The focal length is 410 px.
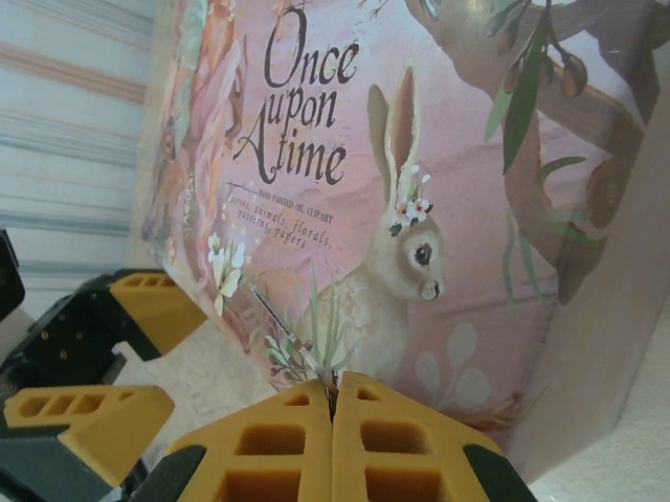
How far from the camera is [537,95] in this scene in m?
0.071

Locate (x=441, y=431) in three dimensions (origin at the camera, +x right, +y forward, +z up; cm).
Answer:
(1.8, 6.8, -3.0)

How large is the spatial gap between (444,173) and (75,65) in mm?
721

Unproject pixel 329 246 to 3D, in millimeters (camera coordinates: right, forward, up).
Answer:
(-1, 112, 1)

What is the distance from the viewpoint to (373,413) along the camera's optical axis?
0.242 ft

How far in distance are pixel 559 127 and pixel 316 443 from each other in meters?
0.065

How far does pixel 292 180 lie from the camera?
0.423ft

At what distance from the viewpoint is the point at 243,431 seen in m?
0.069

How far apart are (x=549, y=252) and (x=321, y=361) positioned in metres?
0.064

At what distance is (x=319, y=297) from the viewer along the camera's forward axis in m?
0.113

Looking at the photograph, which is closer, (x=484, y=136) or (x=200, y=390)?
(x=484, y=136)

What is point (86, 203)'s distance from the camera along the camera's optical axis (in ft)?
2.147

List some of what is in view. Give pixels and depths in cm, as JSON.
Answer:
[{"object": "rabbit", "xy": [403, 261], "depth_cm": 9.1}]

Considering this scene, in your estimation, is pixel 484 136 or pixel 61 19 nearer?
pixel 484 136

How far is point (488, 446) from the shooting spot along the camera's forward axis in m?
0.063

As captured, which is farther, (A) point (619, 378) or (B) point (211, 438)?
(A) point (619, 378)

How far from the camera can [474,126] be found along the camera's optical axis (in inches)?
3.15

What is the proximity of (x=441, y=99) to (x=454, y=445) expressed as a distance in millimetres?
66
